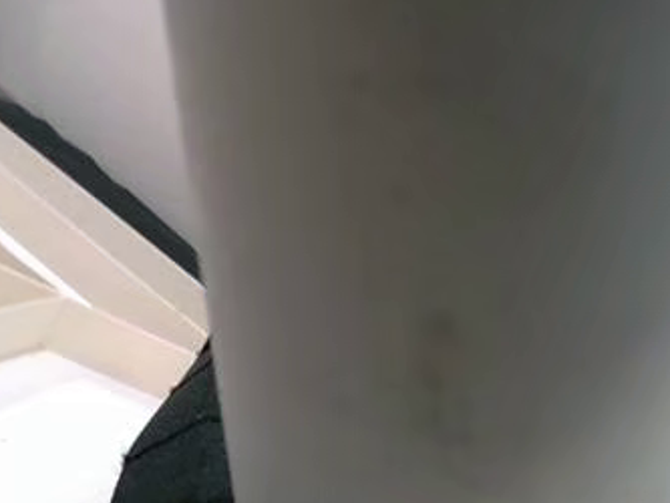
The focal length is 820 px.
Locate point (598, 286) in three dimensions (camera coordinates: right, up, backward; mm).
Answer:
(15, -2, -46)

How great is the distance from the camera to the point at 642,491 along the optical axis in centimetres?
5.4

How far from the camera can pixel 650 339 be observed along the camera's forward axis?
48mm

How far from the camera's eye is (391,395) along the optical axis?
51 millimetres

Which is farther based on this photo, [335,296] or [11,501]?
[11,501]

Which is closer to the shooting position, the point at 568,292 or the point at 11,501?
the point at 568,292

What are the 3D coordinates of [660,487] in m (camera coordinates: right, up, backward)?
(0.022, -0.016, -0.054)

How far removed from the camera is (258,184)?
0.049 m

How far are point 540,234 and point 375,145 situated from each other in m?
0.010

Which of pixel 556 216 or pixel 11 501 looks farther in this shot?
pixel 11 501

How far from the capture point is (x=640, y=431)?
2.02 inches

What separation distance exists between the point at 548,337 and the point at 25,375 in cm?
38.5

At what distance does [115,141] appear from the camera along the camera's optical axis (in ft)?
2.346

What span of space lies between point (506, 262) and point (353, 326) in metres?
0.010

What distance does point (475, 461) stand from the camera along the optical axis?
5.2 centimetres

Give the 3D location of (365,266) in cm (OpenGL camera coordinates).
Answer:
(0.2, -0.1, -4.8)

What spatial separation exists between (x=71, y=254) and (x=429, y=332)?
1.596 feet

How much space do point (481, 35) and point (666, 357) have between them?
23mm

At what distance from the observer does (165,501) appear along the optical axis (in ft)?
0.223

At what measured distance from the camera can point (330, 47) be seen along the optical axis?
0.140 feet
